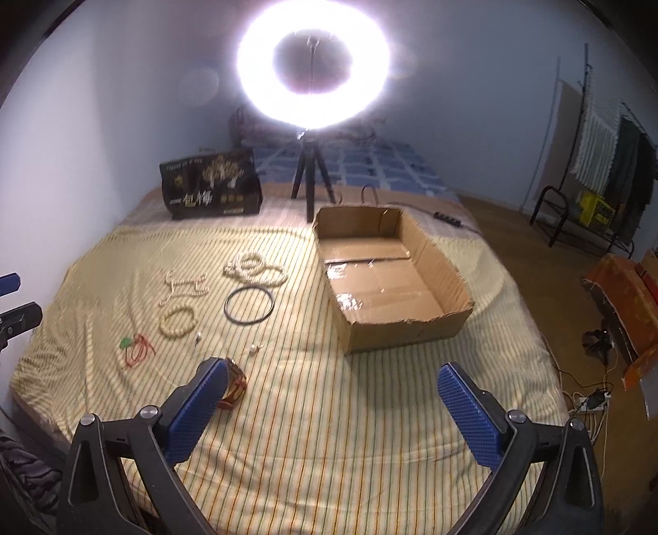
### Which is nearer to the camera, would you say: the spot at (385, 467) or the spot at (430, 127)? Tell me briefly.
The spot at (385, 467), by the look of it.

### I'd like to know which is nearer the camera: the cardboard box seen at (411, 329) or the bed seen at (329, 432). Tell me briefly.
Going with the bed.

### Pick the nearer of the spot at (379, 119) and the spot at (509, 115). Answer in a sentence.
The spot at (379, 119) is in front.

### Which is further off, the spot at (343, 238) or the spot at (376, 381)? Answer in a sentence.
The spot at (343, 238) sits farther back.

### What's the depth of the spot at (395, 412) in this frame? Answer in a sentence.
That's 24.2 centimetres.

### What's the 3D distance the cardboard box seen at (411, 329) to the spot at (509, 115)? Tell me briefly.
About 202.4 centimetres apart.

